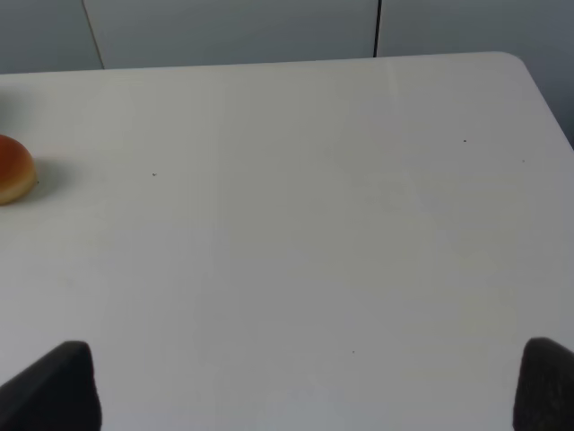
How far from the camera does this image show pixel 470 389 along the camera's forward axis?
0.381 meters

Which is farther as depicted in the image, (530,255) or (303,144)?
(303,144)

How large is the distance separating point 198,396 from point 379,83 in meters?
0.419

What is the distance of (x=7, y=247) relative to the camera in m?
0.474

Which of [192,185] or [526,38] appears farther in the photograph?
[526,38]

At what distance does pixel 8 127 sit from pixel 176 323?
0.339m

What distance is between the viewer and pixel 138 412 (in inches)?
14.70

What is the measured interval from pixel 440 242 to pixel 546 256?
86 millimetres

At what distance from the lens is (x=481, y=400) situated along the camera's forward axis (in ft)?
1.230

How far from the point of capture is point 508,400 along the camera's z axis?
1.230 ft

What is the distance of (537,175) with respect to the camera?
526mm

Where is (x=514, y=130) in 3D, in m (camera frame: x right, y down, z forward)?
(0.235, -0.089, 0.574)

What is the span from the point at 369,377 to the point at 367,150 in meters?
0.248

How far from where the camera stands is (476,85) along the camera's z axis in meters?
0.633

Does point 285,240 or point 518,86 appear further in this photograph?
point 518,86

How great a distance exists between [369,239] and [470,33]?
0.479 metres

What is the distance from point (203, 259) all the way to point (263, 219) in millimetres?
67

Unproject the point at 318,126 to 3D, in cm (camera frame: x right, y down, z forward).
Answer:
(3.2, -9.7, 58.5)

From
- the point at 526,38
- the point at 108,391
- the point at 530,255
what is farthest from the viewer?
the point at 526,38

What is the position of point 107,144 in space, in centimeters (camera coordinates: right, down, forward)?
(-19.0, -7.5, 57.4)

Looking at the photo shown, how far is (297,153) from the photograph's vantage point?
0.555 metres

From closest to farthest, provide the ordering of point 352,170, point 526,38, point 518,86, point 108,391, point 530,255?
point 108,391 → point 530,255 → point 352,170 → point 518,86 → point 526,38

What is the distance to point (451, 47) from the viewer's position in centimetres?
81.9
